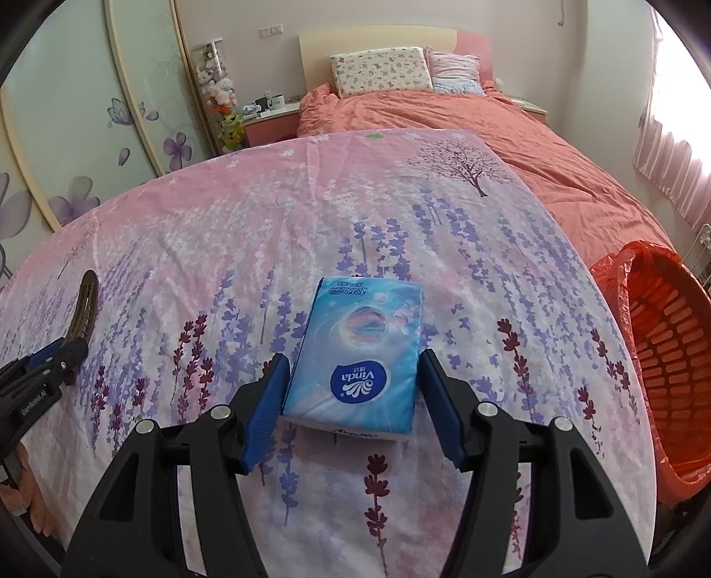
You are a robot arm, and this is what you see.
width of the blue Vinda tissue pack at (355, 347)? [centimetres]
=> About 4.8cm
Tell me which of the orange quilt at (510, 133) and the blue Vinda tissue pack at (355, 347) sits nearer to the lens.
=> The blue Vinda tissue pack
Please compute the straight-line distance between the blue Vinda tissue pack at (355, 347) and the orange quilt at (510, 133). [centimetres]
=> About 139.0cm
